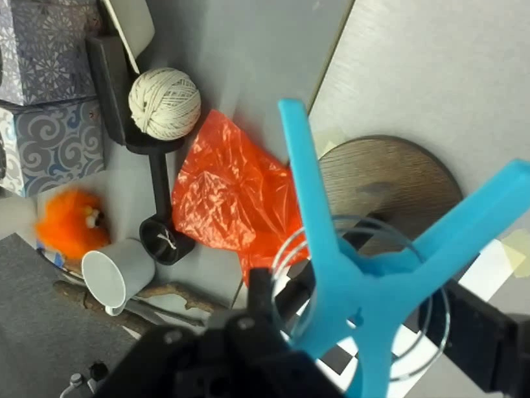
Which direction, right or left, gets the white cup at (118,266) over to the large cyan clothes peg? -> Right.
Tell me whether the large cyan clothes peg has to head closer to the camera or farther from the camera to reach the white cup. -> Farther.
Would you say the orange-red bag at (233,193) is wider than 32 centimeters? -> No.
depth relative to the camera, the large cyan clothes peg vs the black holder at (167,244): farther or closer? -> Closer.
